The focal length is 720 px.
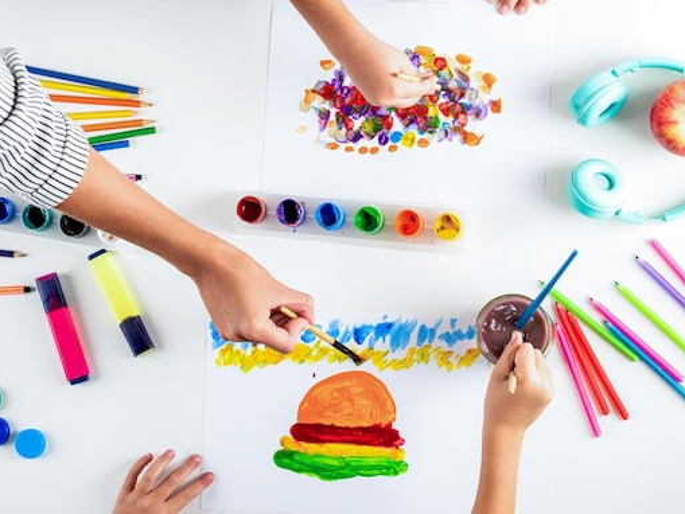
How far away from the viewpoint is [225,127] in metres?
1.12

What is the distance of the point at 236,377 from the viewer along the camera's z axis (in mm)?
1100

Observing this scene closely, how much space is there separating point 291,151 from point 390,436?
1.50ft

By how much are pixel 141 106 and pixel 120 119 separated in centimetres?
4

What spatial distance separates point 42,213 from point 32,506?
47 centimetres

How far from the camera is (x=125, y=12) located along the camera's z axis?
1140 mm

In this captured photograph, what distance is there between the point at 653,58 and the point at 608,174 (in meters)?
0.18

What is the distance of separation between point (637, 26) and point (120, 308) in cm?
89

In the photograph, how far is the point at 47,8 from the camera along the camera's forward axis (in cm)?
115

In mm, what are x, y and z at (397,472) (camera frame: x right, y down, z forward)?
(82, 322, 1068)

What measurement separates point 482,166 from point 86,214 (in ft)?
1.85

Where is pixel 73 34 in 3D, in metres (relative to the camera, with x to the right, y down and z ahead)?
(-0.43, -0.35, 1.15)

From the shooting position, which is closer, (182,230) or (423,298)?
(182,230)

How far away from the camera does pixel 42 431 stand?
1.15 m

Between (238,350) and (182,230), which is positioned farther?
(238,350)

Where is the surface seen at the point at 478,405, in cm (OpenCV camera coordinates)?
(20, 22, 106)

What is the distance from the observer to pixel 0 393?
1.15m

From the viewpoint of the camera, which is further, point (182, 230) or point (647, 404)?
point (647, 404)

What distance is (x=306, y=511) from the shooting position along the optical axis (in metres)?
1.09

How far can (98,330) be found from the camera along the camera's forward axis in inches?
45.2

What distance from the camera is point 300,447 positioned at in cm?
109
